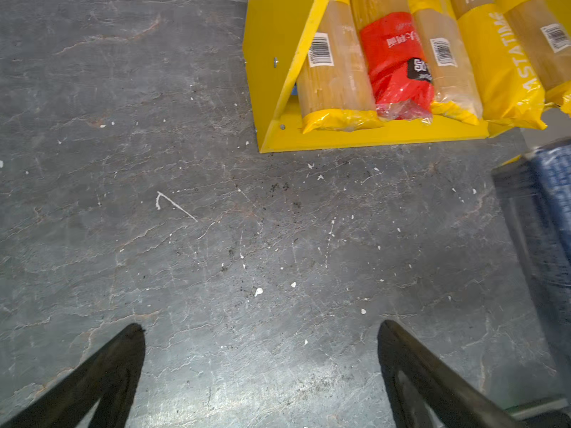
From the hand camera's perspective, the red bag at (392, 46) is offset from the gripper centerline by 4.4 inches up.
From the hand camera's perspective, the yellow PASTATIME bag at (334, 85) is offset from the gripper centerline by 3.1 inches up.
Along the tool axis, the red bag at (392, 46) sits beyond the tool tip by 9.0 inches.
The scene depth at the yellow PASTATIME bag at (334, 85) is 9.2 inches.
